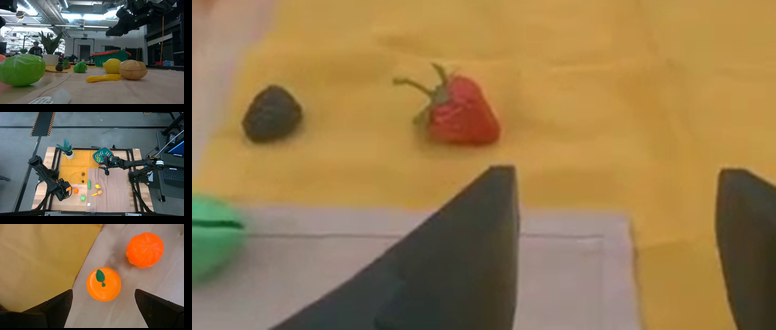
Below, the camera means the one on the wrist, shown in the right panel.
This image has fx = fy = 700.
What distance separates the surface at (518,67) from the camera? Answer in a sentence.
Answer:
The range from the camera to the surface at (518,67) is 369 millimeters.
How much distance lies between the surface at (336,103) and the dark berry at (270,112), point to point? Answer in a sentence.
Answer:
The direct distance between the surface at (336,103) and the dark berry at (270,112) works out to 34 millimeters.
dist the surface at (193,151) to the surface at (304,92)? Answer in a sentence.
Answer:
The 3D distance between the surface at (193,151) and the surface at (304,92) comes to 58 millimeters.
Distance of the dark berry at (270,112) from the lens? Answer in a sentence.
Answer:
The z-distance from the camera to the dark berry at (270,112) is 330 millimeters.
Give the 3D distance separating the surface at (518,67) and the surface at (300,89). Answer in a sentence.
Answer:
From the surface at (518,67) to the surface at (300,89) it is 112 millimeters.
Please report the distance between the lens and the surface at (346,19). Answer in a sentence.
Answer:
Seen from the camera, the surface at (346,19) lies at a depth of 395 millimeters.
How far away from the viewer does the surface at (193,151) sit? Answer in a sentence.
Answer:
The distance from the camera to the surface at (193,151) is 333 millimeters.
